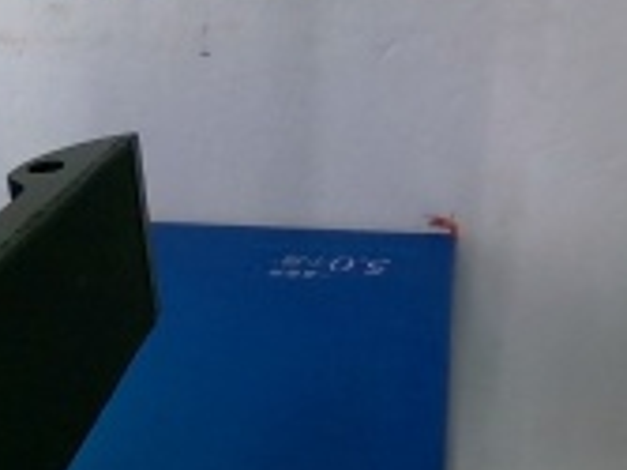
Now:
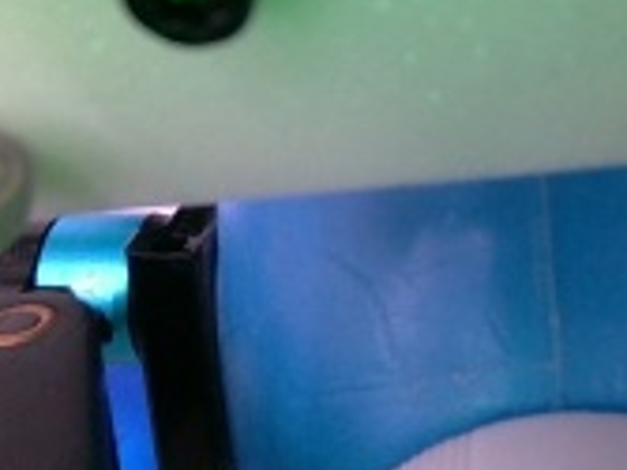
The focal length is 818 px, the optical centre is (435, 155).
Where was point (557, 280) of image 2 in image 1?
out of view
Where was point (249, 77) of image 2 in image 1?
moved
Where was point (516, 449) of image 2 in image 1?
out of view
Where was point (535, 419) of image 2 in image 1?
out of view
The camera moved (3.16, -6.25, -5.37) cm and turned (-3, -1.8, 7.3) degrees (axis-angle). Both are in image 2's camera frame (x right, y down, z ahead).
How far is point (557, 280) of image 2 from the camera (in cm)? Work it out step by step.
Match in image 1: out of view, so can't triangulate
Estimated depth ≈ 6.6 cm
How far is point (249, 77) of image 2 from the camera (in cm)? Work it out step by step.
Match in image 1: it moved, so can't triangulate
Estimated depth ≈ 4.7 cm
